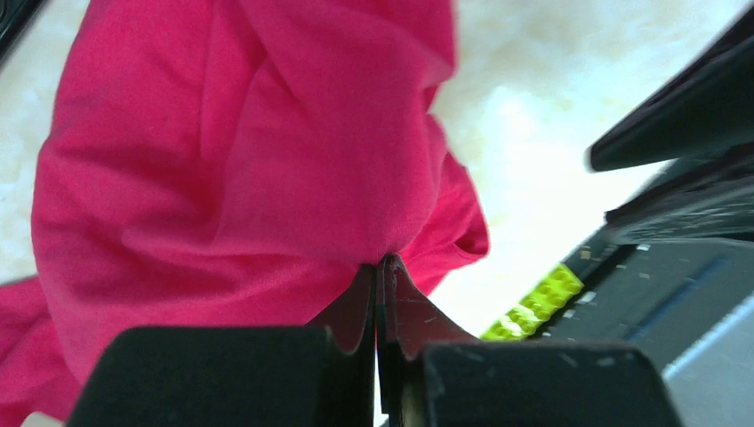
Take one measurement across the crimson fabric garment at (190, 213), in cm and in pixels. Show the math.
True size ≈ 25.4 cm
Edges: (32, 213), (481, 213)
Apparent size = 481 - 32 = 449 px
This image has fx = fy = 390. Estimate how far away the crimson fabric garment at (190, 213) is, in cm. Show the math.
Depth = focal length · true size / apparent size = 390 · 25.4 / 449 = 22.1 cm
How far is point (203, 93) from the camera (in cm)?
20.8
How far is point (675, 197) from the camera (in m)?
0.102
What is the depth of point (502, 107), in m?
0.245
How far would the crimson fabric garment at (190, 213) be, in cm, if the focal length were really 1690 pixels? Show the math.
Depth = focal length · true size / apparent size = 1690 · 25.4 / 449 = 95.6 cm
